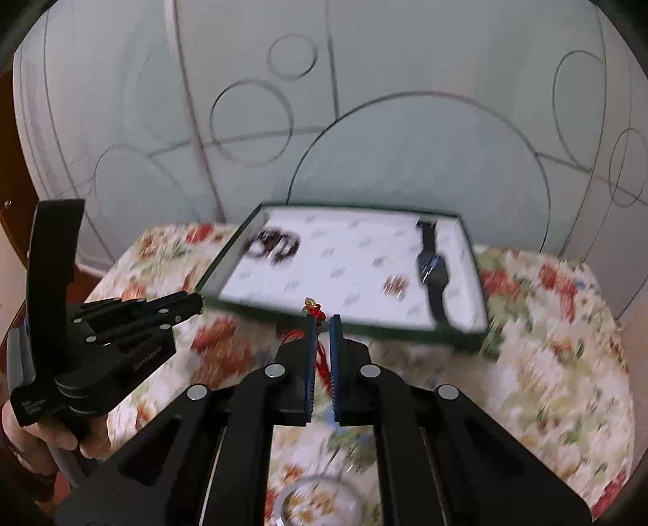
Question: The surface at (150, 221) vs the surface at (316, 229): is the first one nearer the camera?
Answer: no

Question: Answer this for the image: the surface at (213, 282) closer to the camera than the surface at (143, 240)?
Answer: yes

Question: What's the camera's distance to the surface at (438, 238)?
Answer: 34.6 cm

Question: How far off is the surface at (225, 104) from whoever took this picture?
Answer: 31.4 cm

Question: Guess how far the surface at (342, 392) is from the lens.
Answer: 7.0 cm

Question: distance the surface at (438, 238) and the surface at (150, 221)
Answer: 66.3 cm

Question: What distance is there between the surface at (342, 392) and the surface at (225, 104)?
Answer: 41.0 cm

